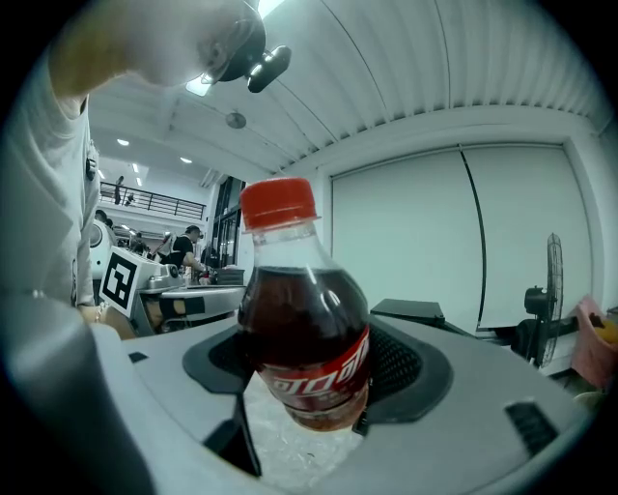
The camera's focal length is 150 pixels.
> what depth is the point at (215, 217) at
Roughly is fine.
6.0 meters
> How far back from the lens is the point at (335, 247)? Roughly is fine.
2.0 meters
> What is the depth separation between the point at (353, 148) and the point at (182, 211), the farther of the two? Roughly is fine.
4.1 meters
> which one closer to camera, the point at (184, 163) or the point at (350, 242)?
the point at (350, 242)
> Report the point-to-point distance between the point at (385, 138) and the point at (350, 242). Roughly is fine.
1.3 meters
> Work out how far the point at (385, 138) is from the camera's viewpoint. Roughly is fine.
1.3 meters
